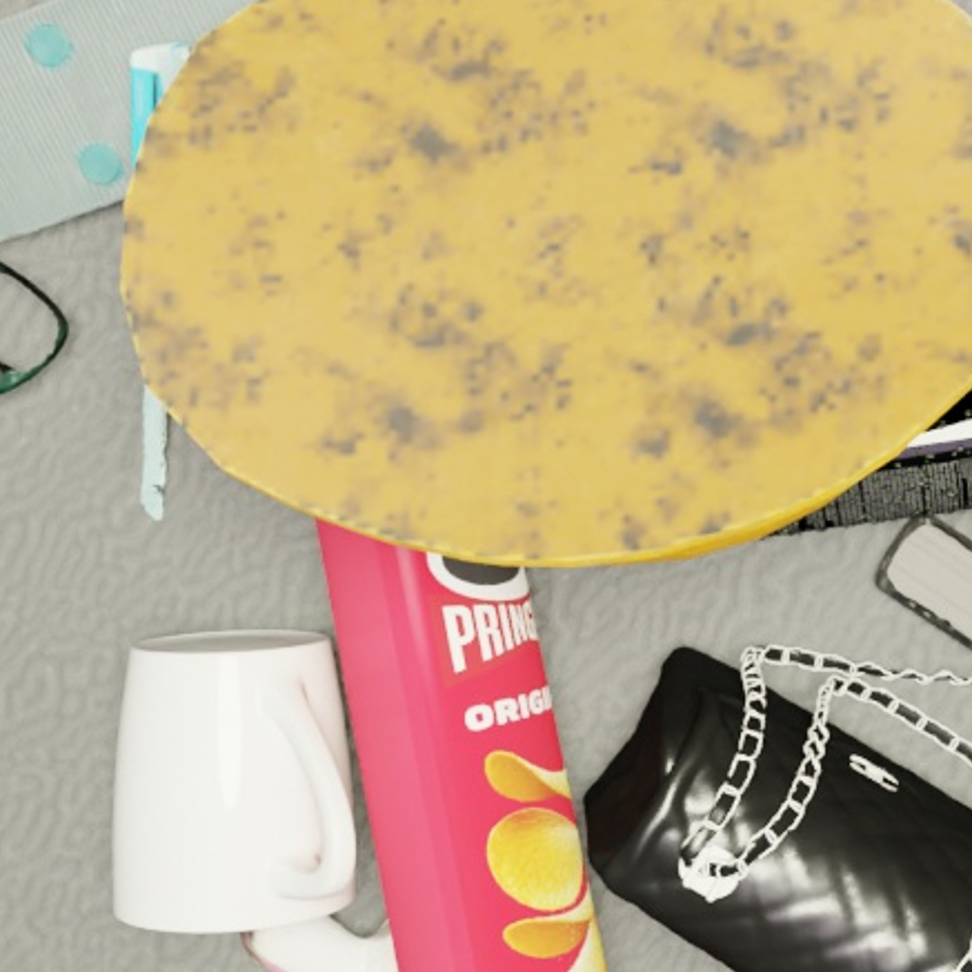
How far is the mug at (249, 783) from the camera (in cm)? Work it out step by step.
Opposite edges: (234, 631), (234, 933)
Actual span ≈ 10.0 cm
Apparent span = 933 - 631 = 302 px
Focal length ≈ 2040 px
Distance from the camera = focal length × actual span / apparent span = 2040 × 10.0 / 302 = 67.5 cm
